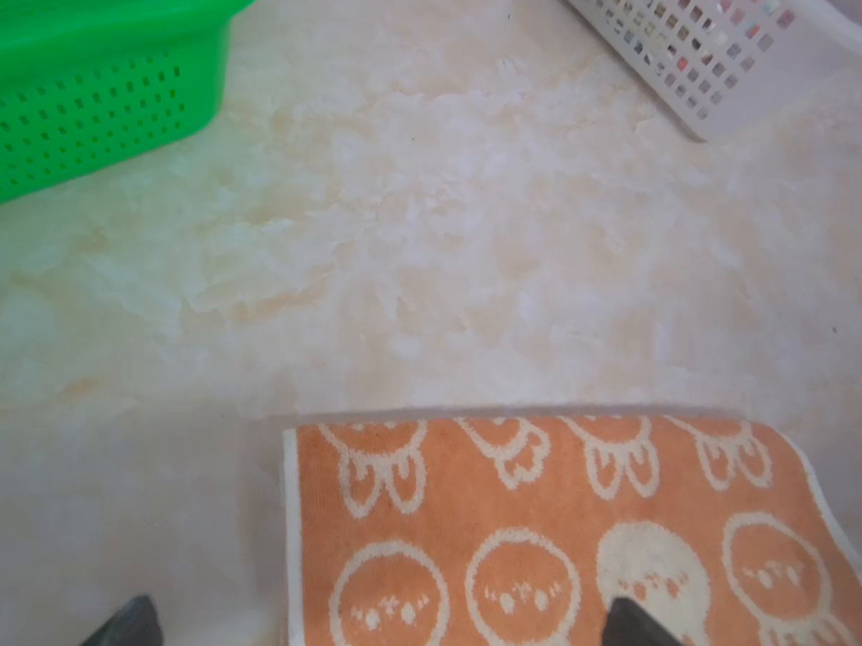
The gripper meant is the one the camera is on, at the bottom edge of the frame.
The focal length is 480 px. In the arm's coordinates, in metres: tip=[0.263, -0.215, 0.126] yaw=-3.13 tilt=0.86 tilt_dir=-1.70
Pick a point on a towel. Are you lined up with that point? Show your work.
Towel: at (560, 578)
Going straight down, the gripper lands at: (328, 594)
Offset right in the image: about 0.101 m
Offset up in the image: about 0.005 m
Image right, in the arm's axes = (cos(yaw), sin(yaw)) = (cos(-3.13), sin(-3.13)) = (-1.000, -0.012)
Image up, in the arm's axes = (-sin(yaw), cos(yaw)) = (0.012, -1.000)
Move = offset right * image right + offset up * image up = 0.101 * (-1.000, -0.012) + 0.005 * (0.012, -1.000) = (-0.101, -0.006) m
New position = tip + move = (0.263, -0.215) + (-0.101, -0.006) = (0.162, -0.221) m
Length of the move = sqrt((-0.101)^2 + (-0.006)^2) = 0.101 m
Lined up (within 0.02 m)? 0.101 >= 0.02, so no
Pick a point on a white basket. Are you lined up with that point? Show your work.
White basket: at (670, 39)
Going straight down, the gripper lands at: (328, 594)
Offset right in the image: about 0.207 m
Offset up in the image: about 0.303 m
Image right, in the arm's axes = (cos(yaw), sin(yaw)) = (cos(-3.13), sin(-3.13)) = (-1.000, -0.012)
Image up, in the arm's axes = (-sin(yaw), cos(yaw)) = (0.012, -1.000)
Move = offset right * image right + offset up * image up = 0.207 * (-1.000, -0.012) + 0.303 * (0.012, -1.000) = (-0.203, -0.305) m
New position = tip + move = (0.263, -0.215) + (-0.203, -0.305) = (0.060, -0.520) m
Length of the move = sqrt((-0.203)^2 + (-0.305)^2) = 0.366 m
Lined up (within 0.02 m)? 0.366 >= 0.02, so no
